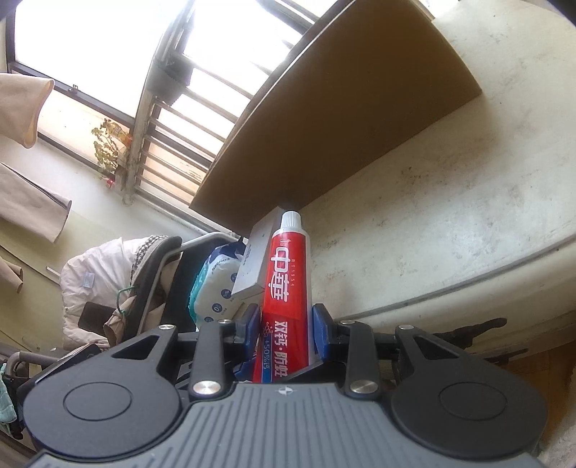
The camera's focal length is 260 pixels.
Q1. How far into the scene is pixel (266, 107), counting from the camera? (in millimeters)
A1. About 208 mm.

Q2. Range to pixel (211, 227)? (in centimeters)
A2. About 160.5 cm.

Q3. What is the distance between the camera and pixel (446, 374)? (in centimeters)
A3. About 5.4 cm.

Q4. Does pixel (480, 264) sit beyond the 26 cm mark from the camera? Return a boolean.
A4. False

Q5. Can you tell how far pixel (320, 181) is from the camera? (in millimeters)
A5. About 274 mm.

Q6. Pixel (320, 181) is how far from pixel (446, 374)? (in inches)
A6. About 9.5 in.

